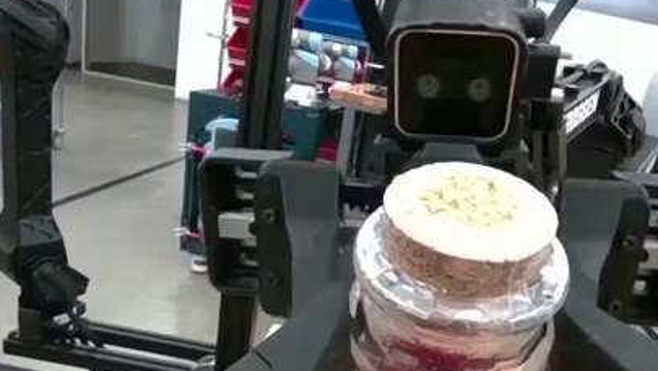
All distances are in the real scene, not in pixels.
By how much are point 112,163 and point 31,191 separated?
12.875ft

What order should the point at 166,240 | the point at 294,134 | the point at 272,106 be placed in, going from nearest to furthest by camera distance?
the point at 272,106 → the point at 294,134 → the point at 166,240

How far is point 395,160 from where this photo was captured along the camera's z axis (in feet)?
0.668

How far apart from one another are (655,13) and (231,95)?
14.618ft

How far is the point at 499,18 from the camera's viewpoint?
7.04 inches

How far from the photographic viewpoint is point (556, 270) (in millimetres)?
88

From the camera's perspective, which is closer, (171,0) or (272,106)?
(272,106)

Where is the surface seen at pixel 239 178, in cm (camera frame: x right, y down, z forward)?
(-3.4, -0.2, 21.2)

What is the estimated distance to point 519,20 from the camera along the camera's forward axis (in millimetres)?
187

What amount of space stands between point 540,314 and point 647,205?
101 millimetres

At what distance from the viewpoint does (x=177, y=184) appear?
4.024 meters

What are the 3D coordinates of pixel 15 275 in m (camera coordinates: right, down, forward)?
(-0.350, 0.103, 0.639)

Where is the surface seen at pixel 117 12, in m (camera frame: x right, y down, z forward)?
(-2.154, -1.781, 5.930)

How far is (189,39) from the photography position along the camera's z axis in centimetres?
574.0

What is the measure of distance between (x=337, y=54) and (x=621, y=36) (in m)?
2.640

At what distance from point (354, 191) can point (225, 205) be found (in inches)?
1.99

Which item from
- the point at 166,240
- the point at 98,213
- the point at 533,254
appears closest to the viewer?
the point at 533,254

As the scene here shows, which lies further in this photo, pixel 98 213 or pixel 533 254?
pixel 98 213

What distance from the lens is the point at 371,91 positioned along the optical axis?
2.594 meters

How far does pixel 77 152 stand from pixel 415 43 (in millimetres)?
4725

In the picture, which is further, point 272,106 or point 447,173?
point 272,106

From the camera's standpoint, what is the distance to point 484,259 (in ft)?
0.261

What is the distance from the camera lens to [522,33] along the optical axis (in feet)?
0.589
